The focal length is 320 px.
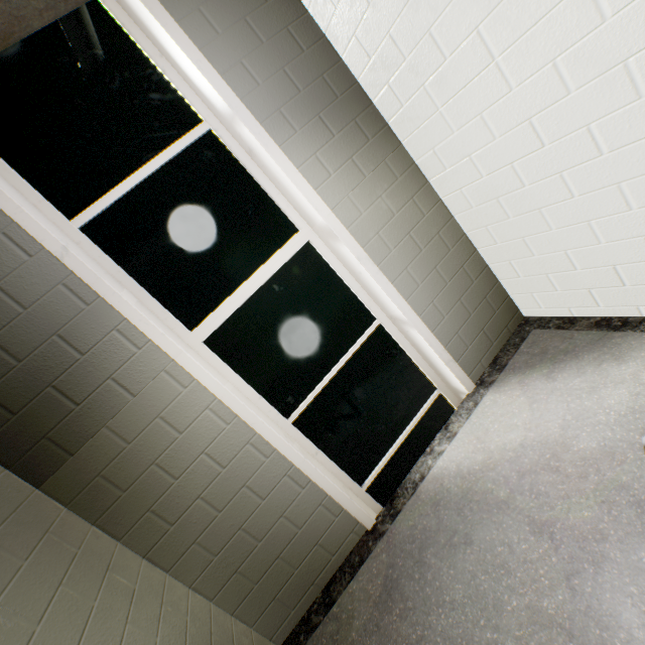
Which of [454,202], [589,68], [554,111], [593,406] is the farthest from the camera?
[454,202]

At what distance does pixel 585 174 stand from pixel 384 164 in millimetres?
1156

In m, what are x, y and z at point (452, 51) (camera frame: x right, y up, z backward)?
(0.67, 1.41, -1.67)

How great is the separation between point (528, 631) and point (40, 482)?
7.68 feet

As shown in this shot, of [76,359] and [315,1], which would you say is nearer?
[76,359]

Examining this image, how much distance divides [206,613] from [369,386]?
1664mm

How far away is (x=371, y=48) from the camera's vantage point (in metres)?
1.96

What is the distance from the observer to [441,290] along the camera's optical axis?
246cm

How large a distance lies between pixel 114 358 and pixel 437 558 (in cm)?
209

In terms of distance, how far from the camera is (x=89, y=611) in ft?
4.35

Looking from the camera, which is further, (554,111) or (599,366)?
(599,366)

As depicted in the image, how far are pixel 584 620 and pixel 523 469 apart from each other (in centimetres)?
68

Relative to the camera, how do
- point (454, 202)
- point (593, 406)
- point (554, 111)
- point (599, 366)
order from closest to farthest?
1. point (554, 111)
2. point (593, 406)
3. point (599, 366)
4. point (454, 202)

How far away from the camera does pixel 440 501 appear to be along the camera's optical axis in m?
2.04

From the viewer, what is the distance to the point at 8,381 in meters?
1.58

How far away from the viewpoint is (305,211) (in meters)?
2.16

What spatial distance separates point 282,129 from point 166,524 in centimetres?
245

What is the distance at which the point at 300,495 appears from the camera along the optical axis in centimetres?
210

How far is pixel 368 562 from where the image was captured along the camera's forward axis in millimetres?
2070

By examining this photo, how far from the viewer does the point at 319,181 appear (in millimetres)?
2111

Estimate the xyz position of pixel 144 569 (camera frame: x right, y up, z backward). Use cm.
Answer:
(-95, -132, -173)

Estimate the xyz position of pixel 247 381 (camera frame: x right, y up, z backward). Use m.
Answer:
(-0.50, -0.39, -2.15)

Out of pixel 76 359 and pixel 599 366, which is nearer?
pixel 76 359
